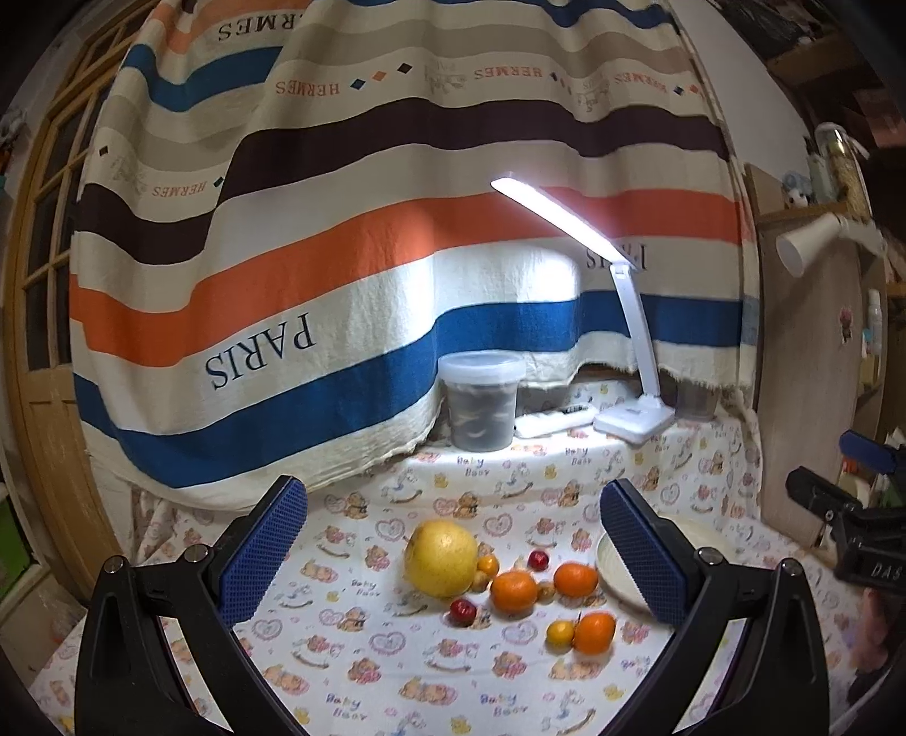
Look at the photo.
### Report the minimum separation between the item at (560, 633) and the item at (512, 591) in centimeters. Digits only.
4.2

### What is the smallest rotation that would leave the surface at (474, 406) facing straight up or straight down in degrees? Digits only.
78

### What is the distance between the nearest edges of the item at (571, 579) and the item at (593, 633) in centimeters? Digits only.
5.5

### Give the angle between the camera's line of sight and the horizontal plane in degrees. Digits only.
9

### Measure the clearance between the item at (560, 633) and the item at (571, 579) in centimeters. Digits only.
4.9

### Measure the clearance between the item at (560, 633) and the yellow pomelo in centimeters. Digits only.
9.6

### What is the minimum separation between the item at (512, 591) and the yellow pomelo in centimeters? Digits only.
2.0

